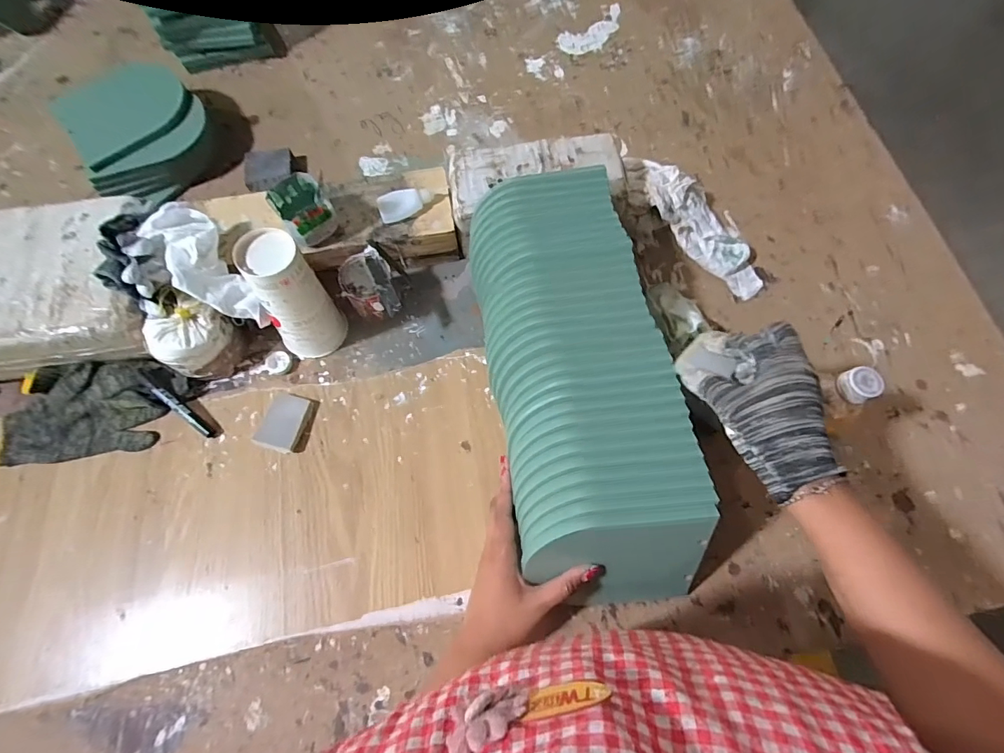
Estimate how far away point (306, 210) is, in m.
0.542
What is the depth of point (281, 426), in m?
0.556
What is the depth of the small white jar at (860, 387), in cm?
41.6
